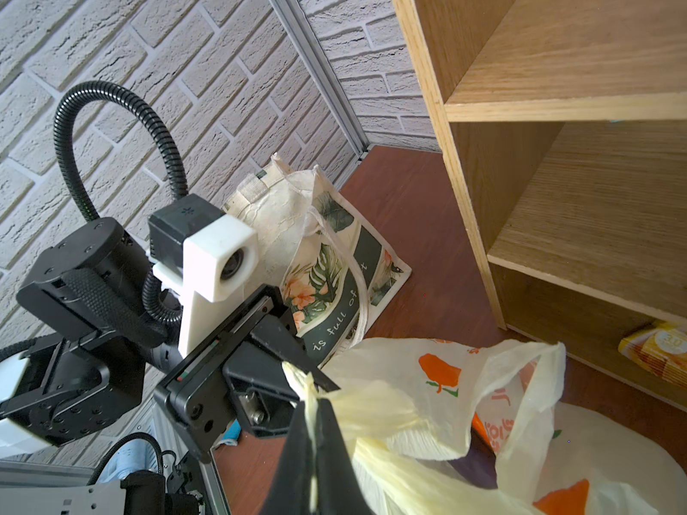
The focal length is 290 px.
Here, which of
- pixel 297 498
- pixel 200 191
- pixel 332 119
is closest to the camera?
pixel 297 498

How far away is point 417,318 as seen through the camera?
1.521 feet

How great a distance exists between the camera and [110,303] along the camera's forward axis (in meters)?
0.161

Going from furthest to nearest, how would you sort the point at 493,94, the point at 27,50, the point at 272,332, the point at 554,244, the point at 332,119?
the point at 332,119 > the point at 27,50 > the point at 554,244 > the point at 272,332 > the point at 493,94

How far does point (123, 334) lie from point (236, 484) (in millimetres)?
416

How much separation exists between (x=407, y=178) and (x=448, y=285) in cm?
25.6

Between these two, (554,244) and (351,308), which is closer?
(554,244)

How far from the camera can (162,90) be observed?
482mm

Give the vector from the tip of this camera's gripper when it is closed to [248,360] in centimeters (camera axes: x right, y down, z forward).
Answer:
(-4.4, 0.7, 6.8)

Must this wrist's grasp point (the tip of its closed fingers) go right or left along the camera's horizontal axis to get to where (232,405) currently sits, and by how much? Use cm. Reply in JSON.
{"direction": "left", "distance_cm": 5.7}

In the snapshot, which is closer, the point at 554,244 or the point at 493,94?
the point at 493,94

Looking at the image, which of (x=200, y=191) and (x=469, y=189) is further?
(x=200, y=191)

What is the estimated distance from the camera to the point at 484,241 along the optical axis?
264 millimetres

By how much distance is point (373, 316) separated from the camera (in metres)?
0.494

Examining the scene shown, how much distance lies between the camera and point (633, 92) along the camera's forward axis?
0.118 metres

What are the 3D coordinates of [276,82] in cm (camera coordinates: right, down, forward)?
(-14.9, -35.8, 61.3)

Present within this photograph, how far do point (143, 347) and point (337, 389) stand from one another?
0.145 metres

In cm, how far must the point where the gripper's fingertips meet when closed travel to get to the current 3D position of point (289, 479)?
3.2

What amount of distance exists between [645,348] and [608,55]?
289 mm

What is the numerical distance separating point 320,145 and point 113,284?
25.53 inches

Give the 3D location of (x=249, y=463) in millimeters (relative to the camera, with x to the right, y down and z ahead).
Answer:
(-158, 318, 471)

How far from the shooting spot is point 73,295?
0.154 m

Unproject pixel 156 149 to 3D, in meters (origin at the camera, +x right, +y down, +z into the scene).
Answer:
(-0.352, -0.190, 0.505)

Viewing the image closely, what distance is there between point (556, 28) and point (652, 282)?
16.6 centimetres

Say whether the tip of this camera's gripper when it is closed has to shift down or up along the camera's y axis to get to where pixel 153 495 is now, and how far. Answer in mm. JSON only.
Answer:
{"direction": "down", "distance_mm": 262}

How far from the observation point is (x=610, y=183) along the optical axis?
0.258m

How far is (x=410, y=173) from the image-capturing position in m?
0.638
